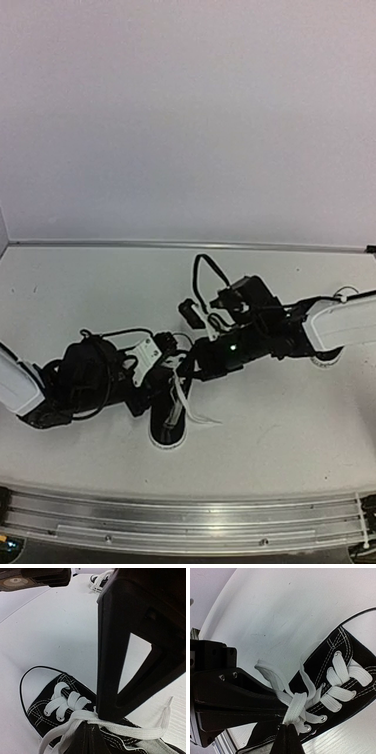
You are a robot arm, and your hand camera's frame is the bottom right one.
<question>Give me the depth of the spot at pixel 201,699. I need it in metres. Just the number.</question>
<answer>0.085</answer>
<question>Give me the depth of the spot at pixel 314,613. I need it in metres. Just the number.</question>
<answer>0.184</answer>
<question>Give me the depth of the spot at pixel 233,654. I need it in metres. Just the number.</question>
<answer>0.141</answer>
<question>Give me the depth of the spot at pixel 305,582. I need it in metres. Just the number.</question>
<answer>0.203</answer>
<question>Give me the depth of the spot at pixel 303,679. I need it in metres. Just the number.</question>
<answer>0.145</answer>
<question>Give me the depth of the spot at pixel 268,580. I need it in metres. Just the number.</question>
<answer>0.266</answer>
